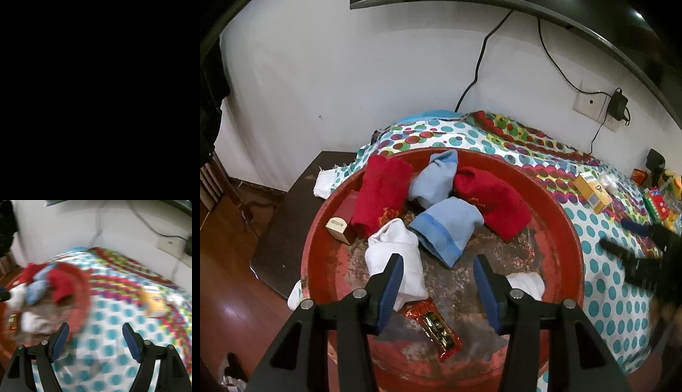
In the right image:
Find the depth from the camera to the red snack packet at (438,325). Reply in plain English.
Along the camera's viewing axis, the red snack packet at (438,325) is 141 mm out.
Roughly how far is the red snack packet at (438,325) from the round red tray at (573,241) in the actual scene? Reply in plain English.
As the crow flies, the red snack packet at (438,325) to the round red tray at (573,241) is 186 mm.
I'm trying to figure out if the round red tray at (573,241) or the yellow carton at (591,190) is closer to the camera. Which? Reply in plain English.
From the camera's viewpoint, the closer of the round red tray at (573,241) and the yellow carton at (591,190) is the round red tray.
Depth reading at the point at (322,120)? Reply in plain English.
The point at (322,120) has a depth from the camera of 482 mm.
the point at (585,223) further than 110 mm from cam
Yes.
